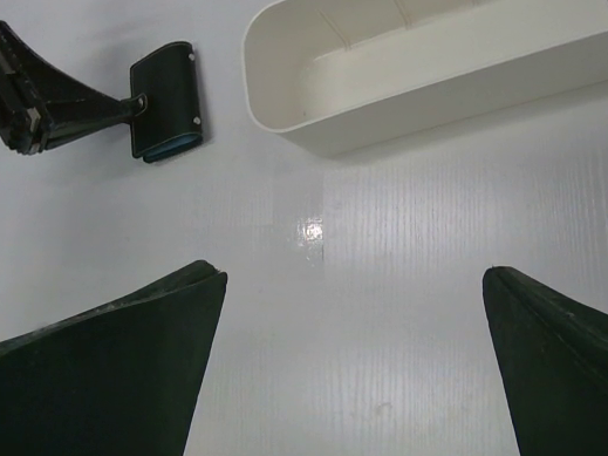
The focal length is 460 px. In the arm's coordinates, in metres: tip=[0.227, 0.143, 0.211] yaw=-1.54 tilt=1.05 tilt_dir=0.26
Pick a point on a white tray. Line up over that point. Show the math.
White tray: pixel (462, 27)
Spot straight below the gripper: (456, 275)
Offset right in the image ≈ 0.009 m
Offset up in the image ≈ 0.196 m
Image right, in the arm's axes = (cos(yaw), sin(yaw)) = (cos(-1.54), sin(-1.54)) = (0.031, -1.000)
Image up, in the arm's axes = (-sin(yaw), cos(yaw)) = (1.000, 0.031)
Move = offset right · image right + offset up · image up = 0.009 · (0.031, -1.000) + 0.196 · (1.000, 0.031) = (0.196, -0.003) m
Target = tip + move = (0.227, 0.143) + (0.196, -0.003) = (0.423, 0.140) m
Distance to move = √(0.196² + (-0.003)²) = 0.196 m
Lined up to begin with (within 0.02 m)? 0.196 ≥ 0.02, so no
